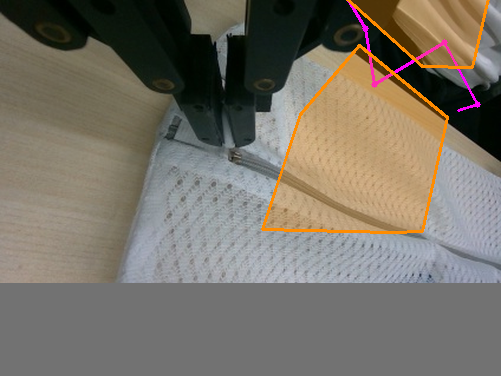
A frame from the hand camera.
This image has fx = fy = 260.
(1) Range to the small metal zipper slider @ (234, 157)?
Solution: 4.7 inches
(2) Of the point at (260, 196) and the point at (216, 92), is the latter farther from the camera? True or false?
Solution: False
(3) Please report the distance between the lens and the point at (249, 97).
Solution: 3.0 inches
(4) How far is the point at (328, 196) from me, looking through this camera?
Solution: 6.4 inches
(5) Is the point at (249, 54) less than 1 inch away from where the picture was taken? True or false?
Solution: False
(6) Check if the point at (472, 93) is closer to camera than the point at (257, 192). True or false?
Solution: False
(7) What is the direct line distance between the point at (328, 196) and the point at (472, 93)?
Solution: 14.3 inches
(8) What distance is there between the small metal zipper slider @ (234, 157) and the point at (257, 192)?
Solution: 0.9 inches
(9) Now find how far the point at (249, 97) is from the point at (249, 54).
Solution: 0.7 inches
